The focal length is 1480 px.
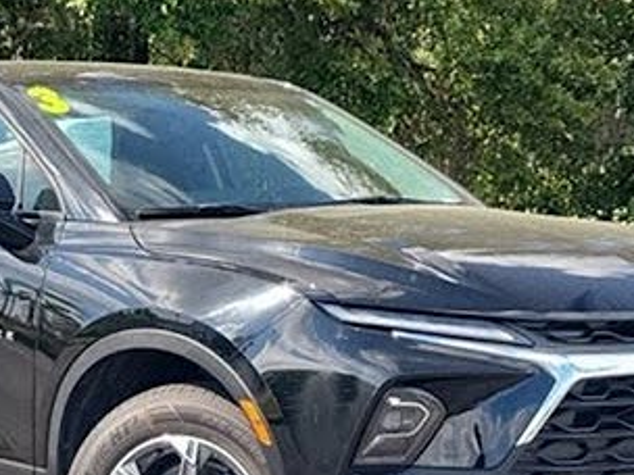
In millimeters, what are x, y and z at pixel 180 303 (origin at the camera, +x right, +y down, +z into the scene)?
(-376, 181, 4072)

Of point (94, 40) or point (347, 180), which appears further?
point (94, 40)

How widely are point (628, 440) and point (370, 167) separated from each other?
1.69m

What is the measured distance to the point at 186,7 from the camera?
771cm

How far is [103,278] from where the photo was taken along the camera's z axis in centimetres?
425

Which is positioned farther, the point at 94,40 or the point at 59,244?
the point at 94,40

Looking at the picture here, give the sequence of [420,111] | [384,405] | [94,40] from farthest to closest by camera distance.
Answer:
1. [420,111]
2. [94,40]
3. [384,405]

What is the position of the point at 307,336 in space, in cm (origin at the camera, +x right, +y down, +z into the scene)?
(-2, 26, 384)

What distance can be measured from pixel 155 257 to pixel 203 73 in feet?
4.83

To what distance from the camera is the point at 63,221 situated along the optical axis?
4.46 metres

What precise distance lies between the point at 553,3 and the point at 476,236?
7.11m

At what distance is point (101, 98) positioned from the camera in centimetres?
493

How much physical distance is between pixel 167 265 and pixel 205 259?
0.12 meters

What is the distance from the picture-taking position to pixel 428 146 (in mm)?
9341

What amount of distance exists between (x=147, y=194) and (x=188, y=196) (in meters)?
0.13

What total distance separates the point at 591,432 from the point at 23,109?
82.2 inches

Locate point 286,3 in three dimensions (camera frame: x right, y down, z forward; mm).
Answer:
(-175, -1337, 8533)

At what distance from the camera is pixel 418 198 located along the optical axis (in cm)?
514

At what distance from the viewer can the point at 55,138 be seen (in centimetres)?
466

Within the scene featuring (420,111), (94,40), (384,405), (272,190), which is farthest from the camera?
(420,111)

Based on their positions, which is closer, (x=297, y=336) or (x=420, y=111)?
(x=297, y=336)

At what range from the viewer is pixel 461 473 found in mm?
3771

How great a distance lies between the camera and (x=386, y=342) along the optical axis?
3783 mm
